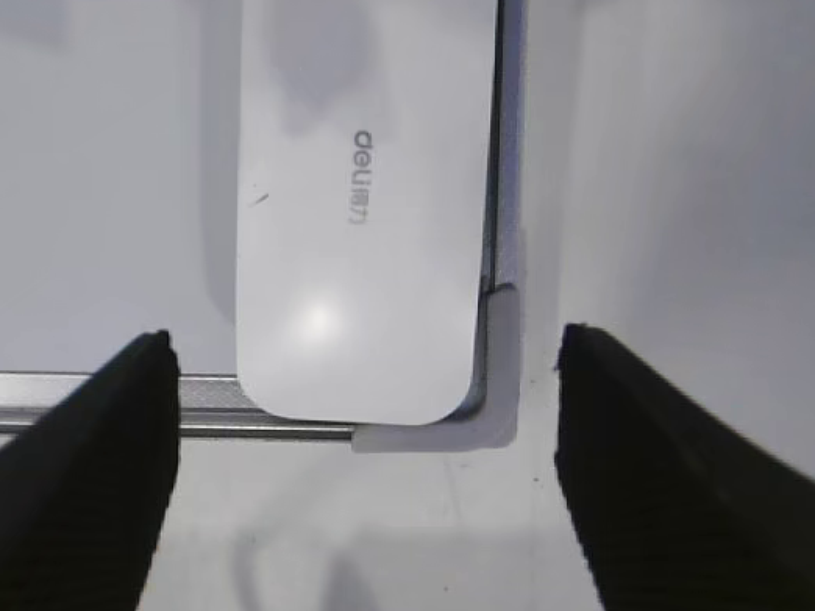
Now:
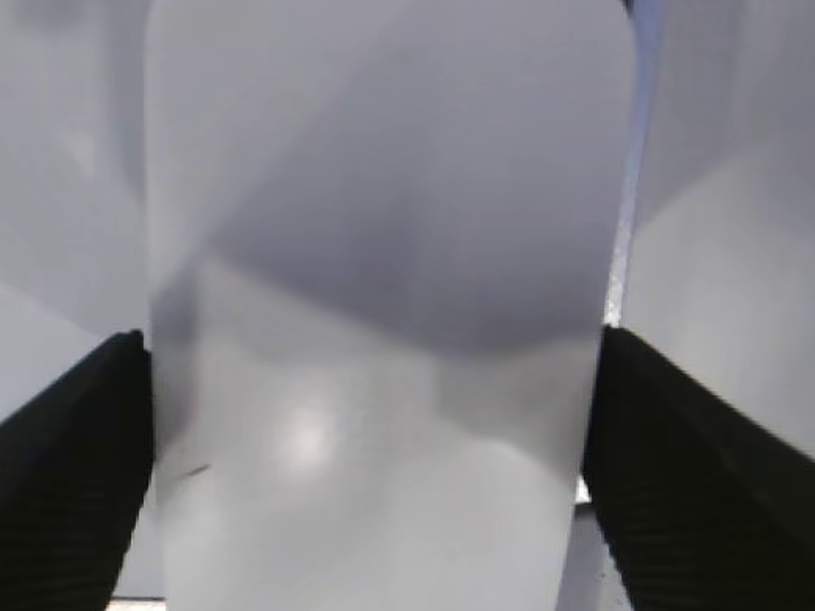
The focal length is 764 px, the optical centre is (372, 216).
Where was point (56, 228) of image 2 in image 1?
[174, 109]
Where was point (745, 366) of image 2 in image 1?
[612, 213]
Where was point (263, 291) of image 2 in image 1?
[305, 89]
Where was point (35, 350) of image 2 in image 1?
[152, 192]
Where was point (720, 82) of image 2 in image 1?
[574, 21]
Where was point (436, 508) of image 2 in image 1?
[402, 230]
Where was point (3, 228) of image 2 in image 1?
[142, 109]
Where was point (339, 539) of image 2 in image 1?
[345, 250]
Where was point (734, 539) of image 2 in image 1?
on the gripper
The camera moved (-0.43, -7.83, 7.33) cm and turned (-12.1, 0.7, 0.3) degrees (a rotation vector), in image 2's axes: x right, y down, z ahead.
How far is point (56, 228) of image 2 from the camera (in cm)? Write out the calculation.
Same point in image 1: (174, 109)
Lens distortion: small
With the camera's turn undone = (174, 109) rotated by (12.1, -0.7, -0.3) degrees = (152, -63)
Disparity in y = -63 - 228 = -291 px
Pixels from centre = -63 - 216 = -279 px
Depth = (focal length * move down - pixels from centre * move ahead) / disparity = (764 * (-7.83) - (-279) * 7.33) / (-291) = (-5982.12 - (-2045.07)) / (-291) = -3937.05 / (-291) = 13.5 cm
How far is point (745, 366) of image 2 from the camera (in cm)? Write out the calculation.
Same point in image 1: (612, 213)
Lens distortion: small
With the camera's turn undone = (612, 213) rotated by (12.1, -0.7, -0.3) degrees = (607, 48)
Disparity in y = 48 - 366 = -318 px
Pixels from centre = 48 - 216 = -168 px
Depth = (focal length * move down - pixels from centre * move ahead) / disparity = (764 * (-7.83) - (-168) * 7.33) / (-318) = (-5982.12 - (-1231.44)) / (-318) = -4750.68 / (-318) = 14.9 cm
